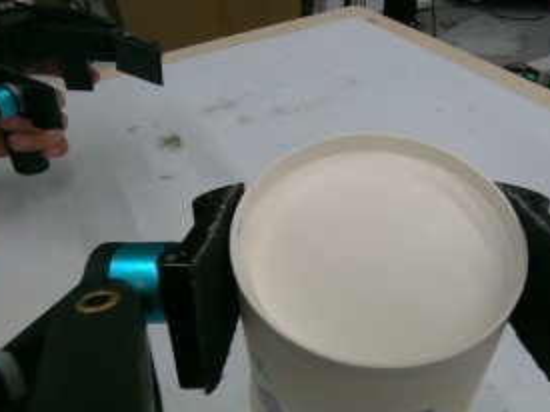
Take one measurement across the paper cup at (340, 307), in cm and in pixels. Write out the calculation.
Actual span ≈ 4.9 cm
Edge pixels: (243, 307), (513, 307)
Apparent span = 513 - 243 = 270 px
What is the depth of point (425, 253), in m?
0.087
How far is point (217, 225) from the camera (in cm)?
8.8
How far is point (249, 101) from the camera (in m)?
0.458
